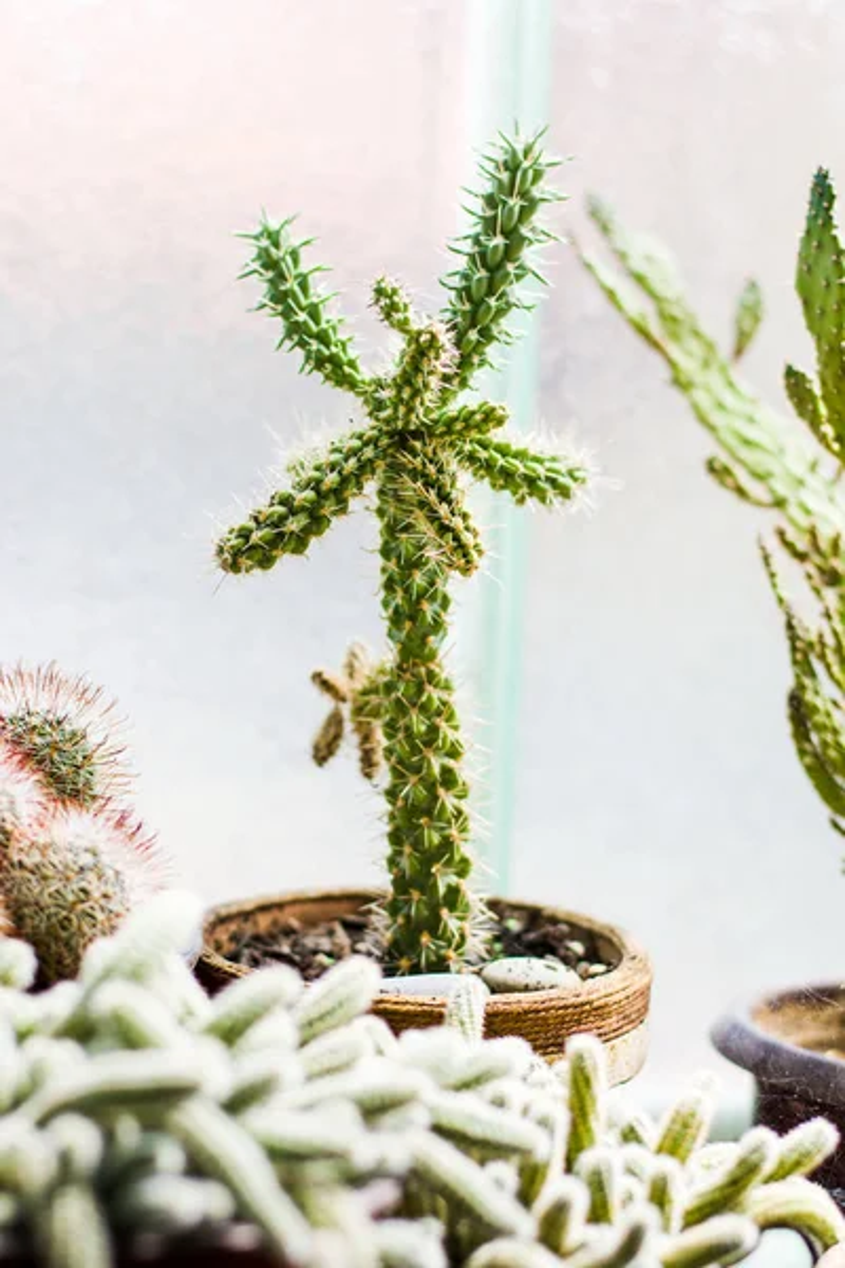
1. How wide is the potted cactus plant at (412, 662) from the gripper's point of view?
12.2 centimetres
2. Need the terracotta plant pot at (501, 1013)'s length.
14.6 centimetres
3. how long the pot rim at (501, 1000) in real life
14.9 centimetres
